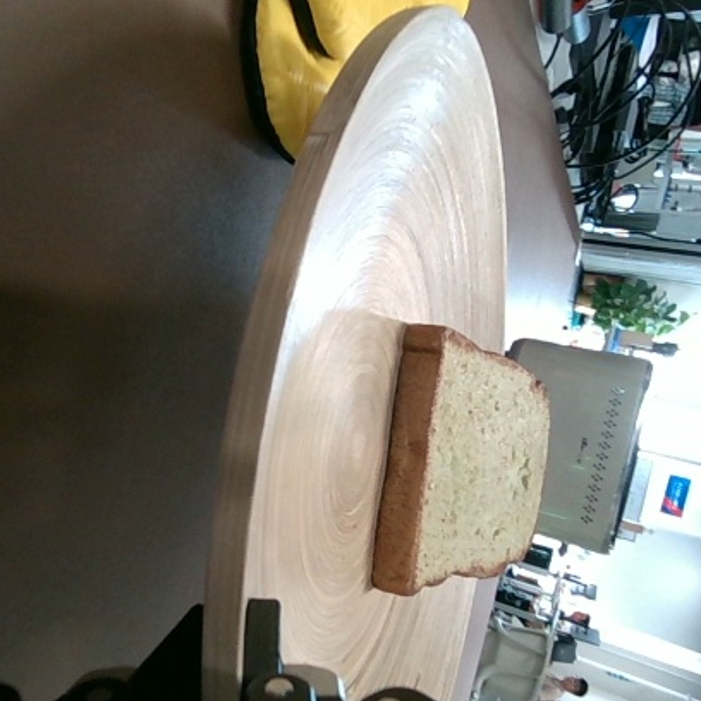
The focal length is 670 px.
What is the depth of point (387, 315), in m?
0.25
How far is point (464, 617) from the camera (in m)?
0.39
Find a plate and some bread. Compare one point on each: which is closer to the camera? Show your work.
Plate: at (351, 363), depth ≈ 23.1 cm
Bread: at (473, 457), depth ≈ 30.4 cm
Depths: 23.1 < 30.4
Answer: plate
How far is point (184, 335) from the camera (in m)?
0.25
